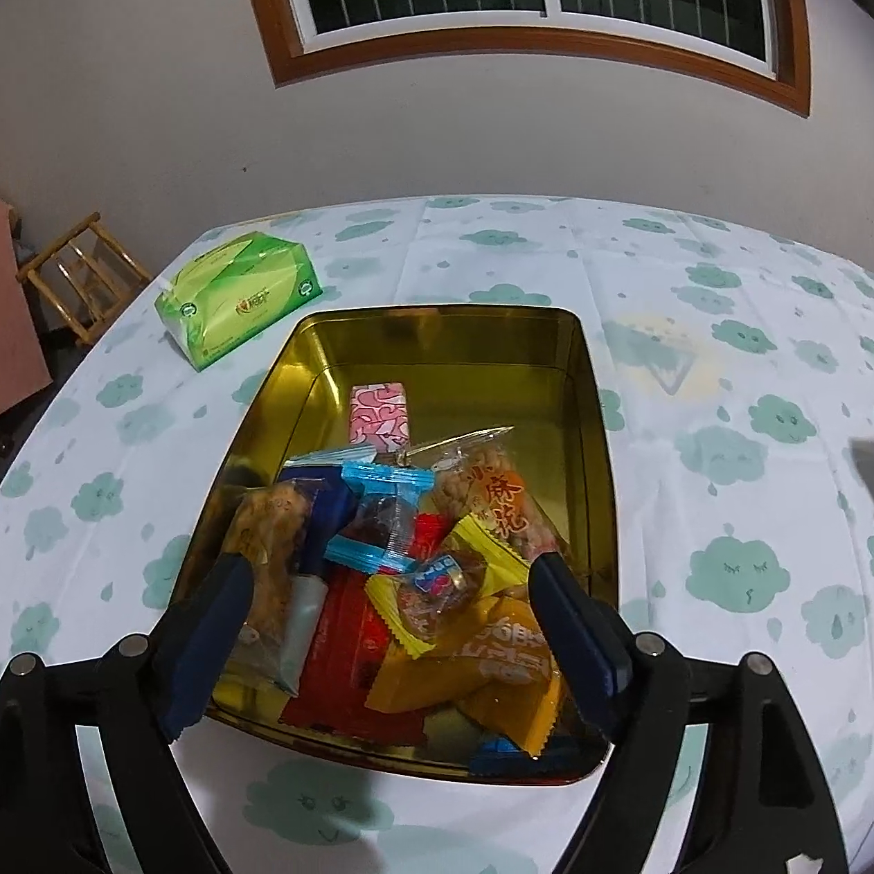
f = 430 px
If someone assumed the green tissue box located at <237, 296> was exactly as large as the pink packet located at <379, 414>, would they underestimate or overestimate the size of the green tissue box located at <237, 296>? underestimate
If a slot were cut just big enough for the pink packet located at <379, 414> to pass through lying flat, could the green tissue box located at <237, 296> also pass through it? no
